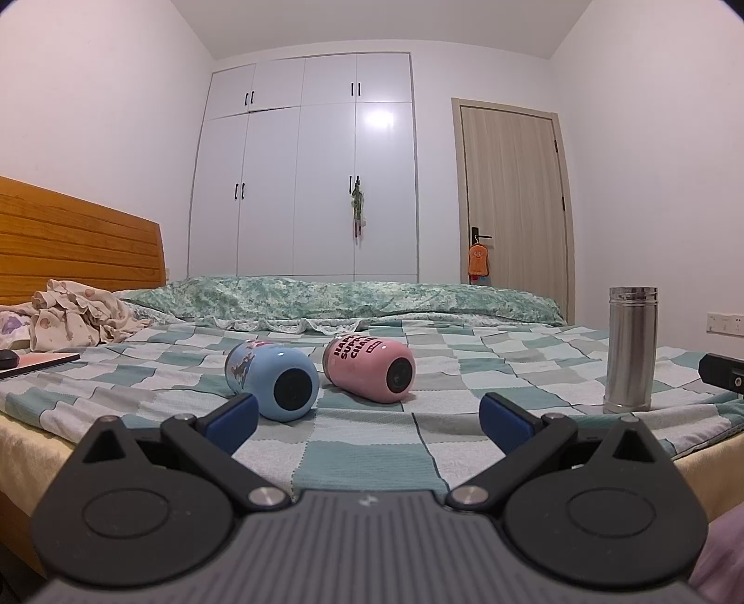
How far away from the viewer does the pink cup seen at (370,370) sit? The pink cup seen at (370,370) sits about 41.8 cm away.
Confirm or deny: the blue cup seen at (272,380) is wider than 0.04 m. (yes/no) yes
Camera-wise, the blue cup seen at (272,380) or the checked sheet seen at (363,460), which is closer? The closer one is the checked sheet.
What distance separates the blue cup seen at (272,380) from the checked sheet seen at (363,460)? It's about 13.6 cm.
